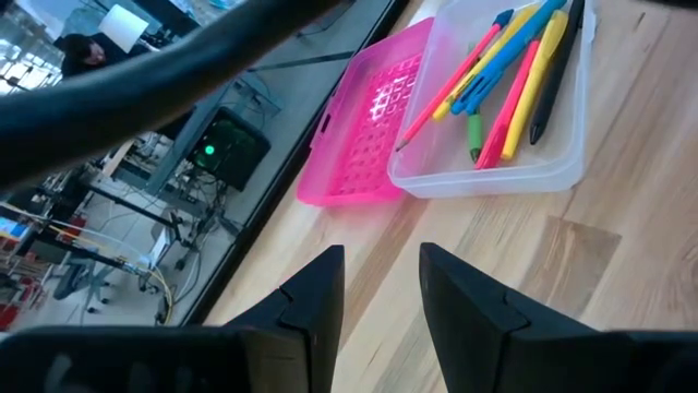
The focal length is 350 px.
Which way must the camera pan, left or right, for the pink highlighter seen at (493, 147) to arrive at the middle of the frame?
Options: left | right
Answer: right
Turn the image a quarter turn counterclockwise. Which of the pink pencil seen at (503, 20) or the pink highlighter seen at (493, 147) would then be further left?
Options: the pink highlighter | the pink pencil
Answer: the pink pencil
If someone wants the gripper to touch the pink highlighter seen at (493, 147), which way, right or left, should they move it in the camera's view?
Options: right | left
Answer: right
